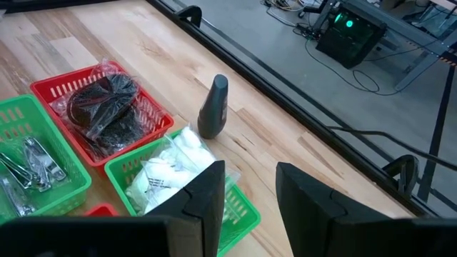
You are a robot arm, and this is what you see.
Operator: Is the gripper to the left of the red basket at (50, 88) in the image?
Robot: No
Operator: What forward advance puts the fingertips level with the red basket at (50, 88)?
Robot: About 21.1 centimeters
